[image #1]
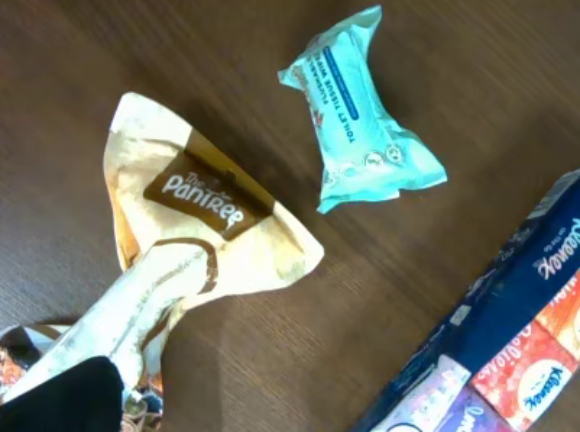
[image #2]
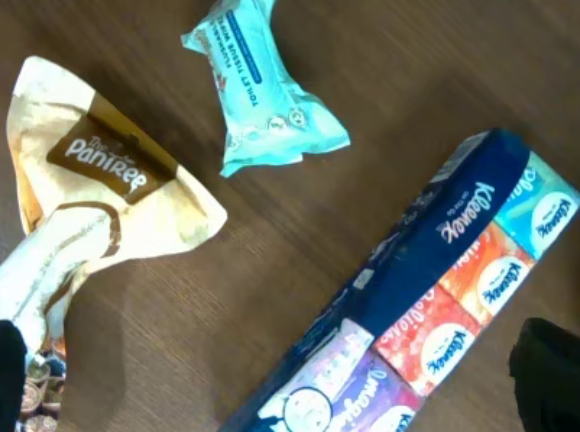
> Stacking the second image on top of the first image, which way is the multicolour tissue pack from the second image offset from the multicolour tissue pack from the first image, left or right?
left
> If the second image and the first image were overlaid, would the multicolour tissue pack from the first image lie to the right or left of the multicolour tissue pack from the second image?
right
